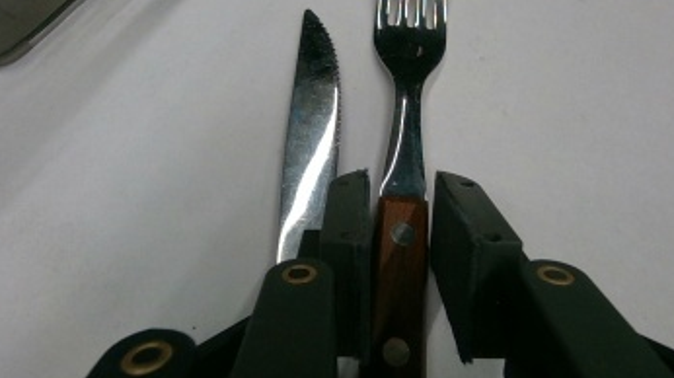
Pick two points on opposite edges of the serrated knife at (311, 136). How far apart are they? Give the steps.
Real span ≈ 1.5 cm
Endpoints: (287, 134), (337, 140)
Span in pixels = √((337 - 287)² + (140 - 134)²) = 50 px
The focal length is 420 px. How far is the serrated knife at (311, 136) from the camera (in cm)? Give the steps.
Distance = focal length · real span / span in pixels = 420 · 1.5 / 50 = 12.6 cm
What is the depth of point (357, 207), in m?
0.08
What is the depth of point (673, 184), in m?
0.12
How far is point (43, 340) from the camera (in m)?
0.10
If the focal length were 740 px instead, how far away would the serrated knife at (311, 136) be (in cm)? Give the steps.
Distance = focal length · real span / span in pixels = 740 · 1.5 / 50 = 22.2 cm
